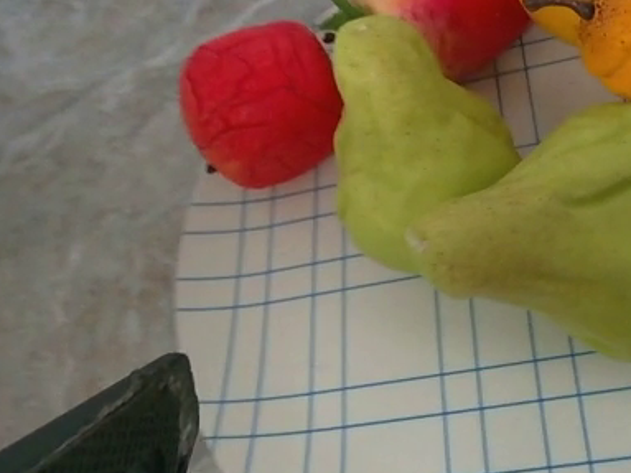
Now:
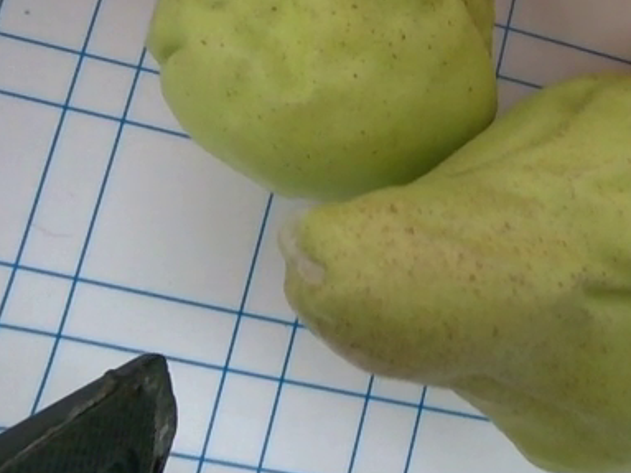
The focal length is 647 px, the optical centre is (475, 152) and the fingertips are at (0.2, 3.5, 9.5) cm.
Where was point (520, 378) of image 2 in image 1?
[548, 261]
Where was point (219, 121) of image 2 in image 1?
[375, 225]
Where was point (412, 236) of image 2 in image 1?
[457, 204]
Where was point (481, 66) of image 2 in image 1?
[495, 145]
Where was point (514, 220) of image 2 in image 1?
[512, 185]
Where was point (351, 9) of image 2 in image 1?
[406, 135]
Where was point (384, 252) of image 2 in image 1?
[444, 213]
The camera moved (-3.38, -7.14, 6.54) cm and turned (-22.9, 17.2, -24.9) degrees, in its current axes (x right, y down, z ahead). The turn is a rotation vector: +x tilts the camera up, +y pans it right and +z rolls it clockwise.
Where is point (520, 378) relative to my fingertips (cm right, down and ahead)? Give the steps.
Match in image 1: (548, 261)
Lens distortion: small
Corrected for the turn = (548, 261) rotated by (22.9, -17.2, 24.9) degrees = (359, -18)
Disparity in y = -18 − 378 = -396 px
Pixels from centre = -18 − 152 = -170 px
Depth = (focal length × move down − pixels from centre × move ahead) / disparity = (647 × (-7.14) − (-170) × 6.54) / (-396) = (-4619.58 − (-1111.8)) / (-396) = -3507.78 / (-396) = 8.9 cm
Right of the camera = (x − centre x) × depth / focal length = (520 − 475) × 8.9 / 647 = 0.6 cm
Down from the camera = (y − centre y) × depth / focal length = (378 − 152) × 8.9 / 647 = 3.1 cm
From the fingertips = (right, down, depth) − fingertips = (0.6, 3.1, 8.9) − (0.2, 3.5, 9.5) = (0.4, -0.4, -0.6) cm
Between the fingers? yes
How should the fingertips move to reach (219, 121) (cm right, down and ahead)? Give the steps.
Match in image 1: (375, 225)
Lens distortion: small
Corrected for the turn = (375, 225) rotated by (22.9, -17.2, 24.9) degrees = (188, -145)
Disparity in y = -145 − 121 = -266 px
Pixels from centre = -145 − 152 = -297 px
Depth = (focal length × move down − pixels from centre × move ahead) / disparity = (647 × (-7.14) − (-297) × 6.54) / (-266) = (-4619.58 − (-1942.38)) / (-266) = -2677.2 / (-266) = 10.1 cm
Right of the camera = (x − centre x) × depth / focal length = (219 − 475) × 10.1 / 647 = -4.0 cm
Down from the camera = (y − centre y) × depth / focal length = (121 − 152) × 10.1 / 647 = -0.5 cm
From the fingertips = (right, down, depth) − fingertips = (-4.0, -0.5, 10.1) − (0.2, 3.5, 9.5) = (-4.2, -4.0, 0.6) cm
Between the fingers? no
